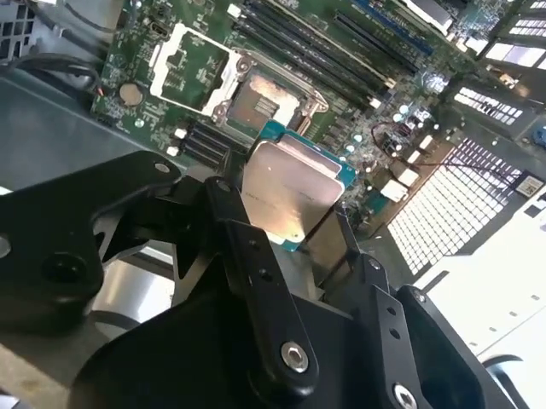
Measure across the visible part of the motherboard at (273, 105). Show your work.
Actual span ≈ 32.7 cm
Edge pixels: (93, 105), (438, 105)
Apparent span = 438 - 93 = 345 px
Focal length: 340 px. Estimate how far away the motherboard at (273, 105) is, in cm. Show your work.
Distance from the camera = focal length * actual span / apparent span = 340 * 32.7 / 345 = 32.2 cm
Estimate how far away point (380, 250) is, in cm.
32.0
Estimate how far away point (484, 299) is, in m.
0.494
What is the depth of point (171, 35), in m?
0.258
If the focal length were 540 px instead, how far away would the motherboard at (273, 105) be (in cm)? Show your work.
Distance from the camera = focal length * actual span / apparent span = 540 * 32.7 / 345 = 51.2 cm
